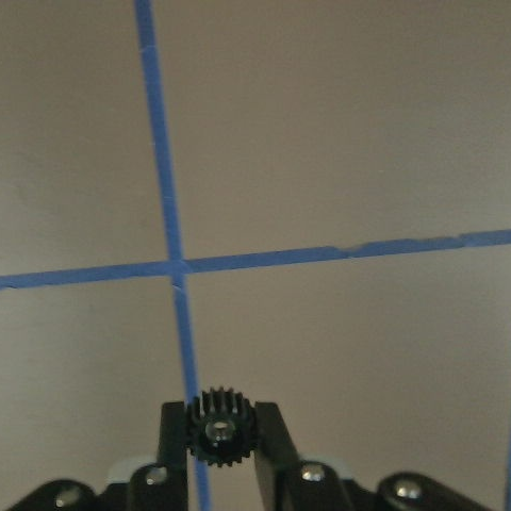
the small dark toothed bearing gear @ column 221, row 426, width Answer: About 2 cm
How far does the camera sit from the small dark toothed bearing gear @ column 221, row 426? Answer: About 14 cm
